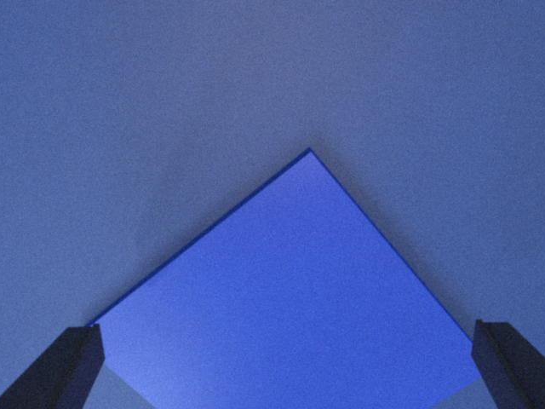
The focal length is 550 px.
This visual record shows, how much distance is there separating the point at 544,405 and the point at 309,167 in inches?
2.80

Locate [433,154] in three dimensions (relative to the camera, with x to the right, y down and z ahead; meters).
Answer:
(0.041, -0.013, 0.140)

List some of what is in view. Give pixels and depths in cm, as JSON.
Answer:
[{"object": "tile", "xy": [287, 312], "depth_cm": 15.2}]

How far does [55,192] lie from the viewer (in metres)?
0.144

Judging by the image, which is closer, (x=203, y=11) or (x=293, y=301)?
(x=203, y=11)

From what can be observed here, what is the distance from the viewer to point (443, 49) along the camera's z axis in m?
0.130

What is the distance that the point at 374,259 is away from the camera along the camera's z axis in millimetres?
146

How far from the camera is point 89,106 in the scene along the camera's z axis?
136 mm

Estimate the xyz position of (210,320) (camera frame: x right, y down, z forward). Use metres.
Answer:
(-0.017, 0.032, 0.153)

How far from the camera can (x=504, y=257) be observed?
0.151 meters

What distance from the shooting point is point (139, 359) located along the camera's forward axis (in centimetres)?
15.8

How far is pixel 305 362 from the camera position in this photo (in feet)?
0.519

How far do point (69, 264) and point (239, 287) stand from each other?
0.157ft

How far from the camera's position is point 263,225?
0.142 meters

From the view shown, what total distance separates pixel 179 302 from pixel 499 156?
93 mm
